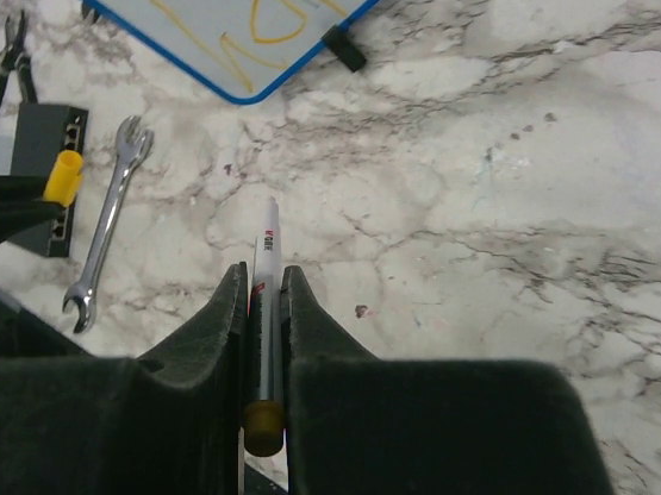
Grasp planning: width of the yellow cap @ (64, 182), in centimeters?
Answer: 1.4 centimeters.
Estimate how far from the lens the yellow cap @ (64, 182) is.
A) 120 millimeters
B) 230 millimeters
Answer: B)
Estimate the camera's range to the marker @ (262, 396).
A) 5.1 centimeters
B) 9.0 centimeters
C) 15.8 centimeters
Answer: B)
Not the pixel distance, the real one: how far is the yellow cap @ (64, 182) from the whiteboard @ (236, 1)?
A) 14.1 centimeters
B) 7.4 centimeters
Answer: A)
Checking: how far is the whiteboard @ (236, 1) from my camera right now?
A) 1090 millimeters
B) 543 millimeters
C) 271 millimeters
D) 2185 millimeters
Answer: C)
